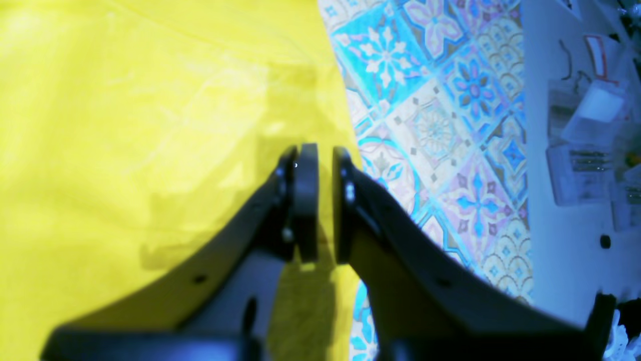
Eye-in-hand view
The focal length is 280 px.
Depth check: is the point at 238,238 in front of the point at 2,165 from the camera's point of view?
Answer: Yes
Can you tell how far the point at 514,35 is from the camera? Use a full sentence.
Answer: Along the camera's viewing axis, the point at 514,35 is 377 millimeters out.
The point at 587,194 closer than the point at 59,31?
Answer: No
